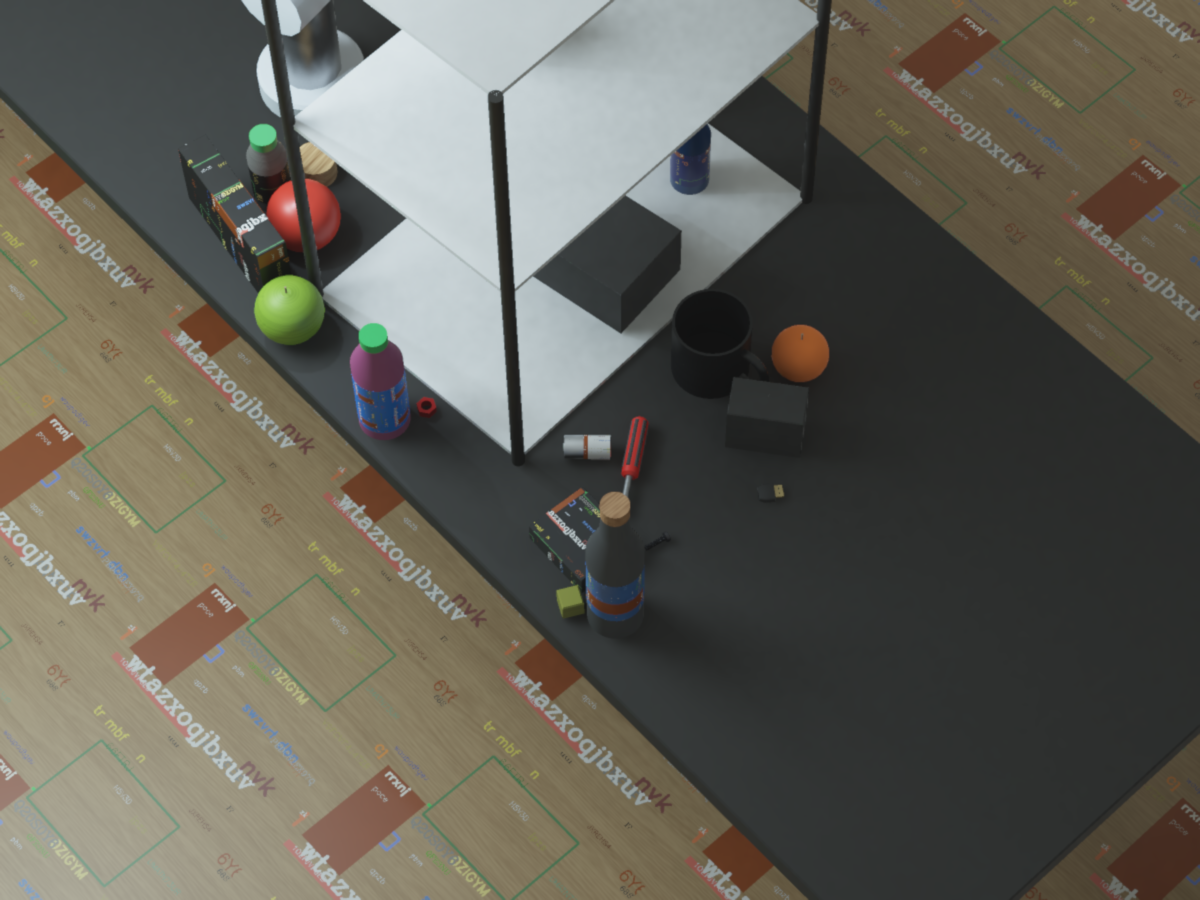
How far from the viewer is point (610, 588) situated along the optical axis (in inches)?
112.77

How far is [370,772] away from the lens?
3.644 metres

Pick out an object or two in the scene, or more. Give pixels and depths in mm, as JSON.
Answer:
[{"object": "battery", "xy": [587, 446], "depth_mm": 3052}]

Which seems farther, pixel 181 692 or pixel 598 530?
pixel 181 692

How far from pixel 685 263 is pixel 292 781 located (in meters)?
0.920

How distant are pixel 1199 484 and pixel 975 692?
358 mm

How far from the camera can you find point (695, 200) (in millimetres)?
3239

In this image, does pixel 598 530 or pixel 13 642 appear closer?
pixel 598 530

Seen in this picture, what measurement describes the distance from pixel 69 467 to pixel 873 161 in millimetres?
1240

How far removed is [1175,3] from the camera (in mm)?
4282

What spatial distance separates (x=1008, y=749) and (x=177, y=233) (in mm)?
1109

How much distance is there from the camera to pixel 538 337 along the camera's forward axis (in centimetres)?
314.5

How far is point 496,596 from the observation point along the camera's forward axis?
3.773 metres

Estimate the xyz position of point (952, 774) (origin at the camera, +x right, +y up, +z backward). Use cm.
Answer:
(35.9, -33.1, -287.9)

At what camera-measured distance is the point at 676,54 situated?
2.945 meters

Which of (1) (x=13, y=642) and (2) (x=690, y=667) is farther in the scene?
(1) (x=13, y=642)

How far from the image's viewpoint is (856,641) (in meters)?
2.957

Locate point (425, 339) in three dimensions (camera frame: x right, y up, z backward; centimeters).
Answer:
(-19.4, 12.3, -314.5)
